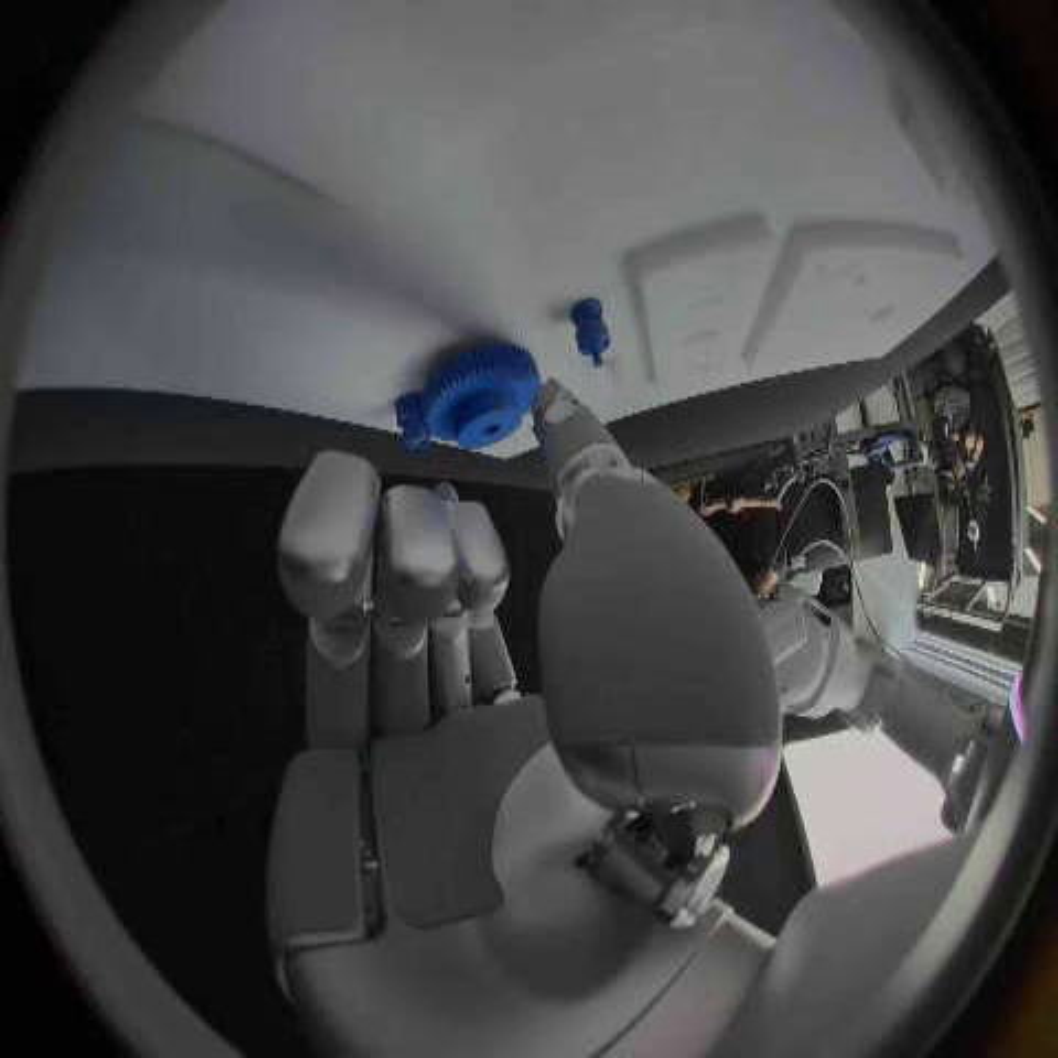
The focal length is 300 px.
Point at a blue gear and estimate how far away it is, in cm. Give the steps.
Location: (479, 397)
Opposite edges: (455, 361), (484, 447)
Span in pixels = √((484 − 455)² + (447 − 361)²) = 91 px
True span ≈ 4.1 cm
Depth = focal length × true span ÷ span in pixels = 300 × 4.1 ÷ 91 = 13.5 cm
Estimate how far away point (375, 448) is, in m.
0.227
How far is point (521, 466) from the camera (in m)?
0.411
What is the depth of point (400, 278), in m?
0.077
